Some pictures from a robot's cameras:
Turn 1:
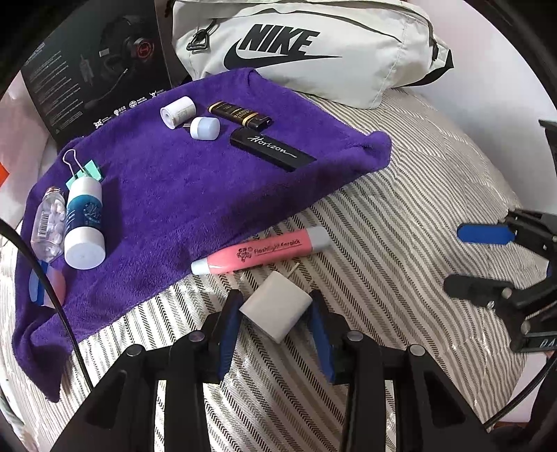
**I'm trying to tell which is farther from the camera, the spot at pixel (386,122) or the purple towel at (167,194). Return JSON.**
{"estimate": "spot at pixel (386,122)"}

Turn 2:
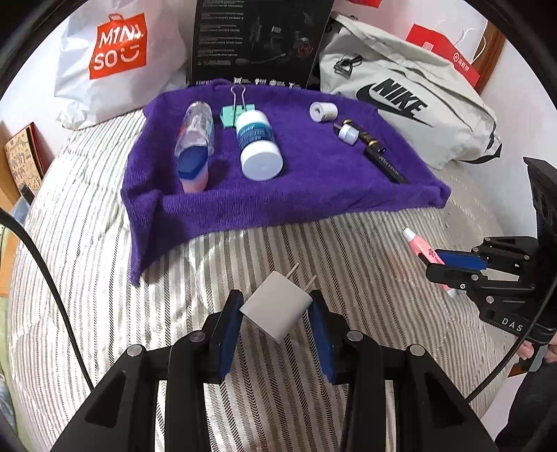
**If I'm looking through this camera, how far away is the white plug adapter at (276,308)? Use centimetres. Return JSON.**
{"estimate_cm": 10.2}

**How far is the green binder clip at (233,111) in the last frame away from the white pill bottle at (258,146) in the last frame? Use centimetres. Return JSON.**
{"estimate_cm": 9.9}

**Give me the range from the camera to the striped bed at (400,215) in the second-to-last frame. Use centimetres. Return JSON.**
{"estimate_cm": 15.7}

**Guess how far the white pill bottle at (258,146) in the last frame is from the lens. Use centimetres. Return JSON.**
{"estimate_cm": 16.7}

